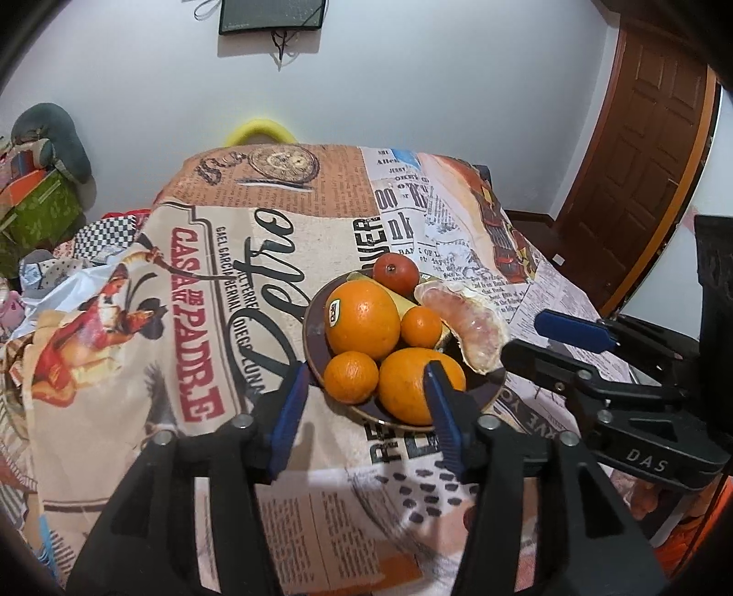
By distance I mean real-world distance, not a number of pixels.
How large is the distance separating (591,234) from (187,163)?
2283 millimetres

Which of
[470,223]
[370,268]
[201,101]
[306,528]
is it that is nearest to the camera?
[306,528]

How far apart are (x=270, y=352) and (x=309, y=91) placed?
1.161 meters

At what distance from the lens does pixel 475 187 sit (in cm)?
52.0

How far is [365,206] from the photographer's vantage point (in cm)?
43.1

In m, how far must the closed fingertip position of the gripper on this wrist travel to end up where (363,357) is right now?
0.058

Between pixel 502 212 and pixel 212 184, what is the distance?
571 mm

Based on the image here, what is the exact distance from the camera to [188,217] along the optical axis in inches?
12.74

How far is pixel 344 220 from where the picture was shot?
40.6 centimetres

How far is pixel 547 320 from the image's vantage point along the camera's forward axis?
0.157 metres

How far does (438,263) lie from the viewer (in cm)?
37.4

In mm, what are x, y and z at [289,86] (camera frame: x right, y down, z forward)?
(-324, -865, 897)

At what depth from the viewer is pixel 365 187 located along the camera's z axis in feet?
1.517

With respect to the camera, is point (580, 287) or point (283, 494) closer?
point (283, 494)

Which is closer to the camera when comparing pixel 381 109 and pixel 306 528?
pixel 306 528

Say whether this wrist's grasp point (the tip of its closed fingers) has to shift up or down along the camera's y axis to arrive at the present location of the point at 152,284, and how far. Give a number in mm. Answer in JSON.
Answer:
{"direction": "up", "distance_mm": 47}

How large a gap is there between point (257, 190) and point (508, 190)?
1776mm

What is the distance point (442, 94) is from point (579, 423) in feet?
4.773

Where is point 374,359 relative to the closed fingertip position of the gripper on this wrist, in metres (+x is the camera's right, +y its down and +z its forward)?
(0.005, 0.012, 0.075)

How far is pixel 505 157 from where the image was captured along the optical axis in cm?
143.7

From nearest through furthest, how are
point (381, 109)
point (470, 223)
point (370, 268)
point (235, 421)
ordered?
point (235, 421)
point (370, 268)
point (470, 223)
point (381, 109)

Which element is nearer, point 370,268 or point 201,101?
point 370,268

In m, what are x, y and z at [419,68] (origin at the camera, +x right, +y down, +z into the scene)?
(0.237, -1.032, 0.954)

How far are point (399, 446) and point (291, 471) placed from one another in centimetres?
8.4

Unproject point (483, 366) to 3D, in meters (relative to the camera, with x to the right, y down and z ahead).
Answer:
(0.091, 0.055, 0.203)

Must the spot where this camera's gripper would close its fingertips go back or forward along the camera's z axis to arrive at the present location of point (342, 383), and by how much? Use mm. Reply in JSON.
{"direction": "forward", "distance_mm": 47}

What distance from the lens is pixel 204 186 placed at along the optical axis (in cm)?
35.6
